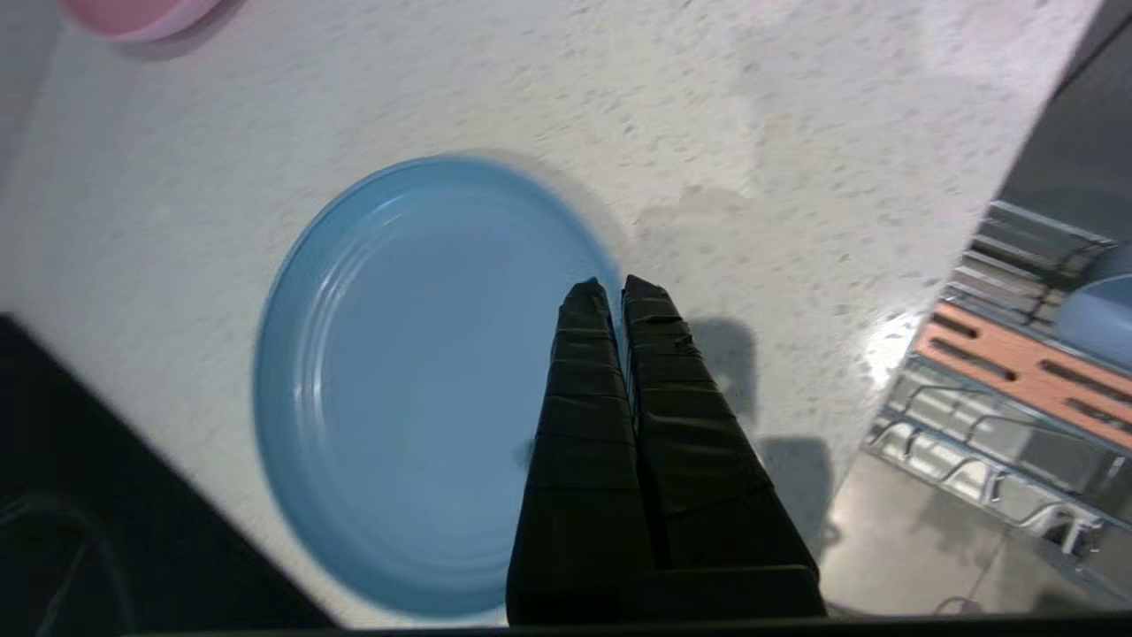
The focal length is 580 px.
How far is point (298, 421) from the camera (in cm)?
26.6
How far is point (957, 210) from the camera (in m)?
0.206
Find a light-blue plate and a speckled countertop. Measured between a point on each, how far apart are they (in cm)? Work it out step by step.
Light-blue plate: pixel (415, 372), depth: about 25.4 cm
Speckled countertop: pixel (707, 107), depth: about 24.2 cm
Offset across the image: about 16.9 cm
Depth offset = 25.4 - 24.2 = 1.2 cm
Total distance = sqrt(offset across the image^2 + depth offset^2) = sqrt(16.9^2 + 1.2^2) = 16.9 cm
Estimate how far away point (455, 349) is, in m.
0.248
